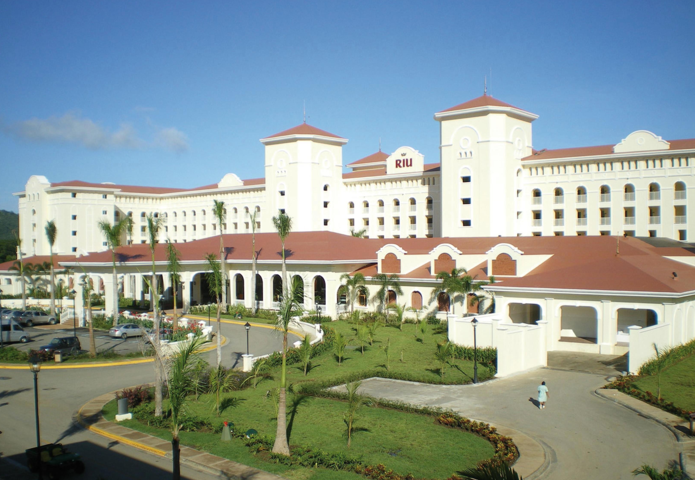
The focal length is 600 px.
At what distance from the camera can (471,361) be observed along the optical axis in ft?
92.4

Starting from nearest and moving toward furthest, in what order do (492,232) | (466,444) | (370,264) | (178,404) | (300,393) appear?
(178,404) < (466,444) < (300,393) < (370,264) < (492,232)

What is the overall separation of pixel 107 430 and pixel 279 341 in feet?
52.0

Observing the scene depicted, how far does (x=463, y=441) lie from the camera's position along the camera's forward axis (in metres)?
16.6

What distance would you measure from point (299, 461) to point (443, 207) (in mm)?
43843

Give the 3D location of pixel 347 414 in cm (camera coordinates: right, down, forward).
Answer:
(1, 506, 1734)

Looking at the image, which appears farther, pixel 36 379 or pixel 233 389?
pixel 233 389

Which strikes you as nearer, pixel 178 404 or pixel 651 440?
pixel 178 404

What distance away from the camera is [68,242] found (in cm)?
7361

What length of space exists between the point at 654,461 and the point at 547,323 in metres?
13.1

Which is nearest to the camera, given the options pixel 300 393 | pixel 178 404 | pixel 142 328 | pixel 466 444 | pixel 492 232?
pixel 178 404

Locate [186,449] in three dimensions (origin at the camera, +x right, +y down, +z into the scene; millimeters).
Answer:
(-4446, 5762, 16443)

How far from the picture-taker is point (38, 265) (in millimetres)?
62103

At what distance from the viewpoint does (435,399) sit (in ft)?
69.9

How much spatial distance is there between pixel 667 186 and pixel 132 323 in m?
44.2

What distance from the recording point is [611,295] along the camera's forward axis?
28.5 metres

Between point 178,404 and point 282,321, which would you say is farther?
point 282,321

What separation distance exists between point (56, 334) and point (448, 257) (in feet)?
86.9

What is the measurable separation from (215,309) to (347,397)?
88.5 feet

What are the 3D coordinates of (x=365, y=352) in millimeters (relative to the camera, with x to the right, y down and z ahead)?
(914, 5691, 30218)

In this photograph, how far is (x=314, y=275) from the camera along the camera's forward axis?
44.1 metres

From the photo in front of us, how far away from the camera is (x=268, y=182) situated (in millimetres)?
64136

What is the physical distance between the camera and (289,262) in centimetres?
4438
